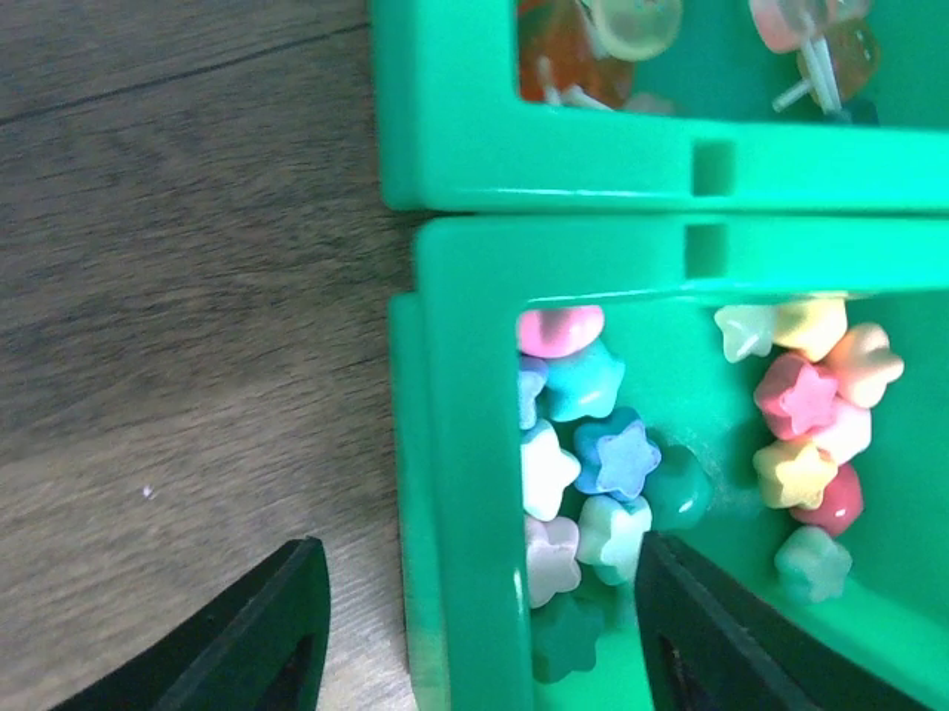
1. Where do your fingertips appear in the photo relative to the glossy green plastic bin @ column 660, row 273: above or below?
Below.
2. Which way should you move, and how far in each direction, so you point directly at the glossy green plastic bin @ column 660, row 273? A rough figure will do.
2 cm right; 5 cm up.
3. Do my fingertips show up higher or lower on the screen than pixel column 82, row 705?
Higher.
